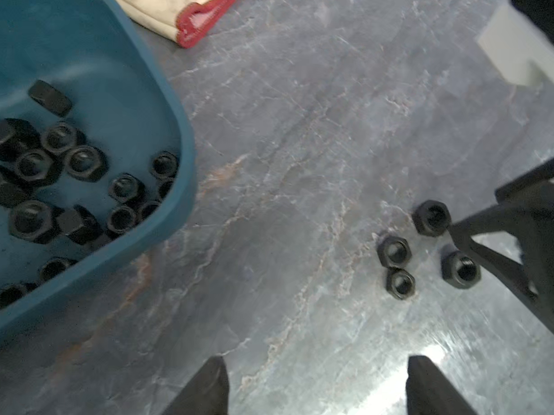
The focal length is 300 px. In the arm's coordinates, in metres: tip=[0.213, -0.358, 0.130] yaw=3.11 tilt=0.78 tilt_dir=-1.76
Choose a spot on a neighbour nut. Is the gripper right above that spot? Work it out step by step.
Neighbour nut: pixel (44, 92)
Spot straight below the gripper: (286, 332)
Offset right in the picture ≈ -0.164 m
Offset up in the picture ≈ 0.141 m
Picture right, in the arm's axes = (cos(yaw), sin(yaw)) = (cos(3.11), sin(3.11)) = (-1.000, 0.032)
Picture up, in the arm's axes = (-sin(yaw), cos(yaw)) = (-0.032, -1.000)
Move = offset right * picture right + offset up * picture up = -0.164 * (-1.000, 0.032) + 0.141 * (-0.032, -1.000) = (0.159, -0.146) m
Target = tip + move = (0.213, -0.358) + (0.159, -0.146) = (0.372, -0.504) m
Length of the move = sqrt(0.159^2 + (-0.146)^2) = 0.216 m
Lined up (within 0.02 m)? 0.216 >= 0.02, so no
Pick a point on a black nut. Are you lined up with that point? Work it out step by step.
Black nut: pixel (32, 216)
Spot straight below the gripper: (286, 332)
Offset right in the picture ≈ -0.162 m
Offset up in the picture ≈ 0.066 m
Picture right, in the arm's axes = (cos(yaw), sin(yaw)) = (cos(3.11), sin(3.11)) = (-1.000, 0.032)
Picture up, in the arm's axes = (-sin(yaw), cos(yaw)) = (-0.032, -1.000)
Move = offset right * picture right + offset up * picture up = -0.162 * (-1.000, 0.032) + 0.066 * (-0.032, -1.000) = (0.160, -0.071) m
Target = tip + move = (0.213, -0.358) + (0.160, -0.071) = (0.373, -0.429) m
Length of the move = sqrt(0.160^2 + (-0.071)^2) = 0.175 m
Lined up (within 0.02 m)? 0.175 >= 0.02, so no
